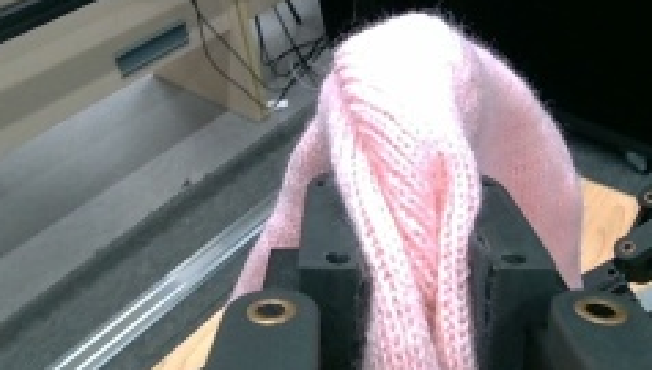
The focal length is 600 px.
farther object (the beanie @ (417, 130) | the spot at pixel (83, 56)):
the spot at pixel (83, 56)
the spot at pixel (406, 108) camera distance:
0.10 m
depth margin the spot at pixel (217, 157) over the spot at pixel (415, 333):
1.63 m
